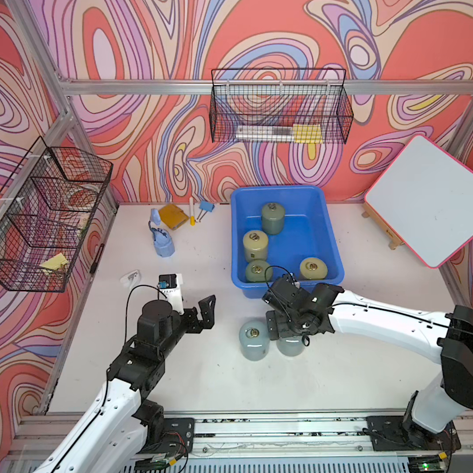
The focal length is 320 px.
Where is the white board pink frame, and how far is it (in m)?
(430, 212), 0.988 m
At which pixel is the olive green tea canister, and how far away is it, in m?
(255, 243), 1.000 m
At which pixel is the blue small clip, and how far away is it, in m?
(205, 207), 1.215 m
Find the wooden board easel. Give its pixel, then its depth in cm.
(395, 241), 106.8 cm
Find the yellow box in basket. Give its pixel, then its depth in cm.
(302, 133), 83.6 cm
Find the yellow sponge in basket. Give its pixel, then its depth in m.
(58, 260), 0.724 m
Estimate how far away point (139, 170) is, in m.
1.150
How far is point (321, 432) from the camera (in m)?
0.763
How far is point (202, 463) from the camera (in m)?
0.721
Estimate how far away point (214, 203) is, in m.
1.237
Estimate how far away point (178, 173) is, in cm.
116.3
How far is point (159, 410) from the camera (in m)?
0.671
